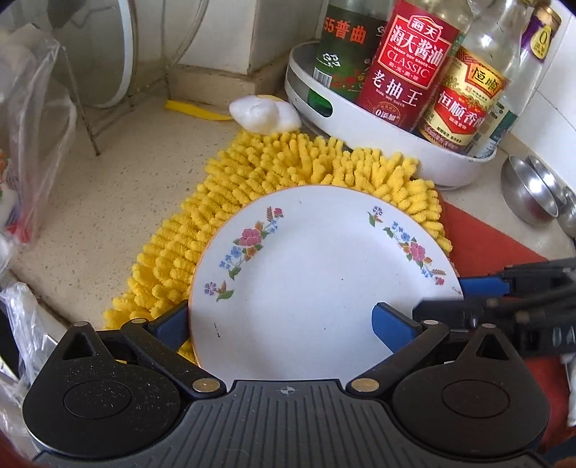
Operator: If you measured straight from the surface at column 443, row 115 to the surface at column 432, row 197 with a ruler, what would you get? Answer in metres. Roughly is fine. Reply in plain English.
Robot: In the real scene, the surface at column 443, row 115 and the surface at column 432, row 197 are separated by 0.08 metres, point to point.
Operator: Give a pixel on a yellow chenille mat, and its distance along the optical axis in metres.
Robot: column 252, row 180, 0.20 metres
